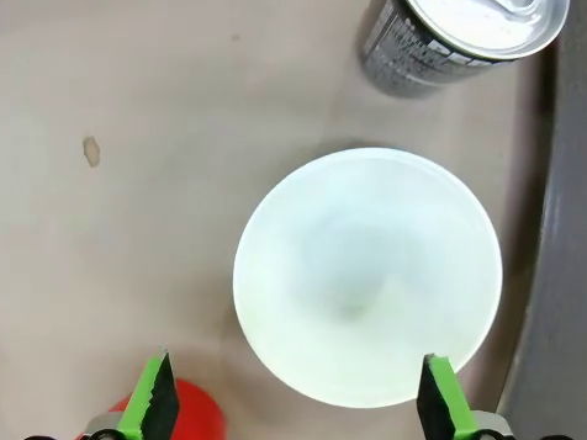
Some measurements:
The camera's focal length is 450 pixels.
please estimate depth for the white bowl at pixel column 368, row 272
[a] 22.9 cm
[b] 44.6 cm
a
Determine whether point column 369, row 311 is positioned at a distance of less than 44 cm from the camera.
[a] No
[b] Yes
b
Where along the depth axis is point column 24, row 210, counting from the camera?
[a] 39.4 cm
[b] 23.5 cm
[c] 66.0 cm
[d] 14.1 cm
b
Estimate the camera's range to point column 152, row 86.
[a] 11.7 cm
[b] 22.1 cm
b
What's the camera's distance to point column 142, row 297?
[a] 14.4 cm
[b] 23.9 cm
b
which one is more distant point column 58, row 307 or point column 400, row 199
[a] point column 58, row 307
[b] point column 400, row 199
a
What distance is point column 368, row 57 from the camera at?
[a] 4.7 cm
[b] 9.4 cm
[c] 18.8 cm
[d] 2.4 cm
c
